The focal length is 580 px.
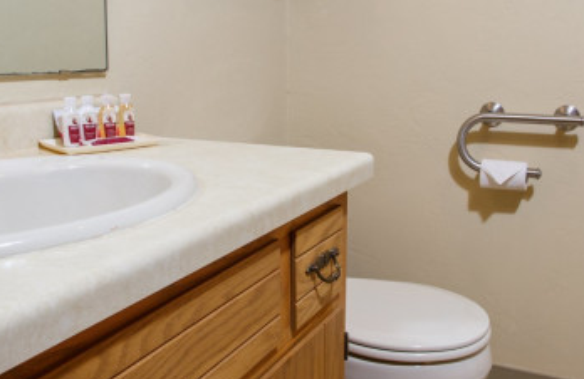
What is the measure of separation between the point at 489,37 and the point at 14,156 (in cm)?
118

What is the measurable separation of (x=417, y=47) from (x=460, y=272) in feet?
2.17

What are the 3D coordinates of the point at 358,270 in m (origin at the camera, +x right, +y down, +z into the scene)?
(0.21, 0.25, 1.85)

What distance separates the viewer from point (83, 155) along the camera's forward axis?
95 cm

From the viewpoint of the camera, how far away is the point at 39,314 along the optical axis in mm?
437

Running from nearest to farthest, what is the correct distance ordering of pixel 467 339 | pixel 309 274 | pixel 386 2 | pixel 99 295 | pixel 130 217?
1. pixel 99 295
2. pixel 130 217
3. pixel 309 274
4. pixel 467 339
5. pixel 386 2

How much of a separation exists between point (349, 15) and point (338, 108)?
28cm

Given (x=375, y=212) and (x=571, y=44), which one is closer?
(x=571, y=44)

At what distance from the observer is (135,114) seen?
1.22 metres

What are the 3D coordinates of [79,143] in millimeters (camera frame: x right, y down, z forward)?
(-353, -82, 996)

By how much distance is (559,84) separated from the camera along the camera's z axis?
146 centimetres

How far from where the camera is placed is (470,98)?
1.56 metres

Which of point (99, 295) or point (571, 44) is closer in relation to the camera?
point (99, 295)

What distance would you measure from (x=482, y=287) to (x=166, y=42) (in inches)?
43.1

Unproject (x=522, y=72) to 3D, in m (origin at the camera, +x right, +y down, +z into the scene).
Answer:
(0.62, -0.31, 1.49)

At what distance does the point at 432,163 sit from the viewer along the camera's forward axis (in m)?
1.65

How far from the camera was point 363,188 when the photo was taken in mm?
1778

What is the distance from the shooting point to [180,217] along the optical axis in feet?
2.07

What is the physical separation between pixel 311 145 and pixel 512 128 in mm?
601

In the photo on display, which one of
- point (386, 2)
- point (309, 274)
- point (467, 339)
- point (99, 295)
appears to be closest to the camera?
point (99, 295)

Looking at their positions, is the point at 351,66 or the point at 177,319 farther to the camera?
the point at 351,66

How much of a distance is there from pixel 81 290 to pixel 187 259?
0.39 ft

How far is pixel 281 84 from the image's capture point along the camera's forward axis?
1.77 metres
